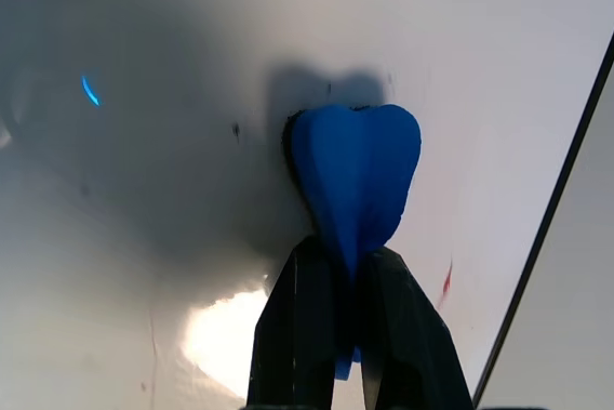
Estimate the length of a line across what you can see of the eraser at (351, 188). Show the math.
Actual size ≈ 3.3 cm
Endpoints: (307, 208), (419, 158)
Apparent size = √((419 − 307)² + (208 − 158)²) = 123 px
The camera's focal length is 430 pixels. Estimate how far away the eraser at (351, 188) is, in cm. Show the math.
Distance from the camera = focal length × actual size / apparent size = 430 × 3.3 / 123 = 11.5 cm
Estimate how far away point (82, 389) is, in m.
0.110
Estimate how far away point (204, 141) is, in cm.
10.4
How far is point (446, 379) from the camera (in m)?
0.075
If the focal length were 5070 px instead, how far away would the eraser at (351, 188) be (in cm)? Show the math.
Distance from the camera = focal length × actual size / apparent size = 5070 × 3.3 / 123 = 136.0 cm
